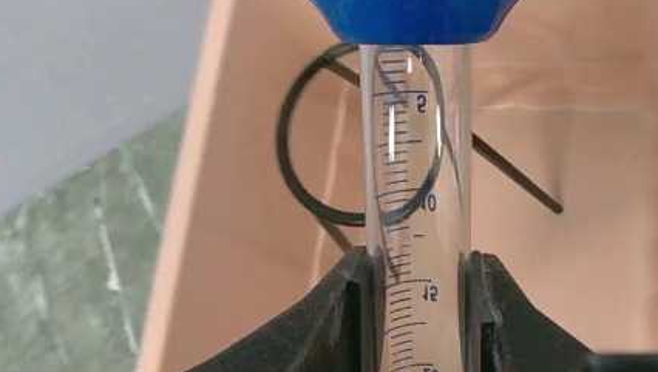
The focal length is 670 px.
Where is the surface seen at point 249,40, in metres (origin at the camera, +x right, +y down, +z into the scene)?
(-0.033, -0.063, 0.304)

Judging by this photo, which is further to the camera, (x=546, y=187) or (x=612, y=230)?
(x=546, y=187)

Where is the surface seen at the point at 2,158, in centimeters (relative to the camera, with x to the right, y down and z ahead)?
(-21.0, -1.8, 48.3)

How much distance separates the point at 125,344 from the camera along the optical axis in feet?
1.502

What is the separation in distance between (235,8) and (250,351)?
228mm

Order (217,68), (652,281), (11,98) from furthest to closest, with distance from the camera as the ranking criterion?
1. (11,98)
2. (652,281)
3. (217,68)

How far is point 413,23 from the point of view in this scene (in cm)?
10.7

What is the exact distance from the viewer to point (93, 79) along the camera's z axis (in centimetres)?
44.3

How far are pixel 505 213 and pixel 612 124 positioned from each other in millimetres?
77

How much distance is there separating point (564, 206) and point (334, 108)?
5.34 inches

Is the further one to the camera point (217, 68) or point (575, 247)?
point (575, 247)

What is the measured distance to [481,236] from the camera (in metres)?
0.370

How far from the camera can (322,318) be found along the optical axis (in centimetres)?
10.6

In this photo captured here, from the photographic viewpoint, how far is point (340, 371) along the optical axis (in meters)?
0.104

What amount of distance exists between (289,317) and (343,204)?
250mm

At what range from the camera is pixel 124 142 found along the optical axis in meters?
0.503

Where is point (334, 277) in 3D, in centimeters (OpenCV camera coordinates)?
(0.2, 1.8, 13.2)

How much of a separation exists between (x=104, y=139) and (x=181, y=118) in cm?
5.5

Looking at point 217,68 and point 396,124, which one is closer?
point 396,124

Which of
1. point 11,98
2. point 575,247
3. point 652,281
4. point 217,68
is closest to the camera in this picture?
point 217,68

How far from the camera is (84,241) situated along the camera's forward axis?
0.494 meters

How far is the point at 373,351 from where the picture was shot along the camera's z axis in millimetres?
125

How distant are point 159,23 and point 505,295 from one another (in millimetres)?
351
